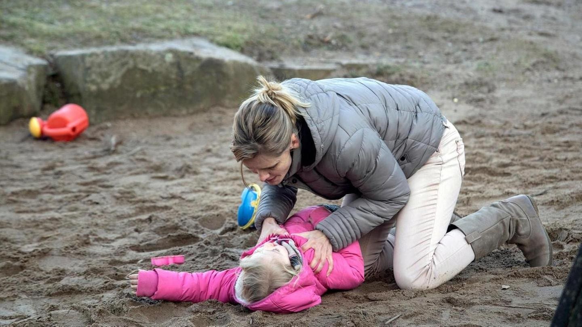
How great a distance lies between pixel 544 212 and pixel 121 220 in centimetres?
289

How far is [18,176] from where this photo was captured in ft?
17.5

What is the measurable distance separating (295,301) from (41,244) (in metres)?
1.99

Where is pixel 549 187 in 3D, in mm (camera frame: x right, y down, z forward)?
(1786, 169, 4223)

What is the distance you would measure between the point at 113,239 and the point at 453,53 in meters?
5.57

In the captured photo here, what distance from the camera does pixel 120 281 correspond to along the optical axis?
3.45 m

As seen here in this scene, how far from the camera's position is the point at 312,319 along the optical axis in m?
2.82

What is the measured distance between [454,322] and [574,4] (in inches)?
378

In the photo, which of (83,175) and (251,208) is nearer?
(251,208)

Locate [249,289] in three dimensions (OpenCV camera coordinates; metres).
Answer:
(-0.20, 0.60, 2.91)

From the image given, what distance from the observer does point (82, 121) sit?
20.7 ft

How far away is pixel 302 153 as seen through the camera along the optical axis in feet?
9.32

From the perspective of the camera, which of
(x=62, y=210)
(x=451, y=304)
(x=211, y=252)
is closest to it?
(x=451, y=304)

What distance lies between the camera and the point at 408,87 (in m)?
3.24

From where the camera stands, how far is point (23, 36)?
722cm

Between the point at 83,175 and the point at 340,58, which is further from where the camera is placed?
the point at 340,58

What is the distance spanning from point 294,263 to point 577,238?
1.65m

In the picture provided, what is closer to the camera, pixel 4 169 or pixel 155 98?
pixel 4 169

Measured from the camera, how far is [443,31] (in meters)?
8.83

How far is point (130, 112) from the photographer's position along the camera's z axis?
676 centimetres

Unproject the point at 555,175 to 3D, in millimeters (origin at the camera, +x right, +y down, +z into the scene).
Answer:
(1907, 89, 4406)

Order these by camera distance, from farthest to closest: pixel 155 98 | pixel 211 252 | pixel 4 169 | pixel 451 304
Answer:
1. pixel 155 98
2. pixel 4 169
3. pixel 211 252
4. pixel 451 304

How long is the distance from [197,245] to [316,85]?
1498mm
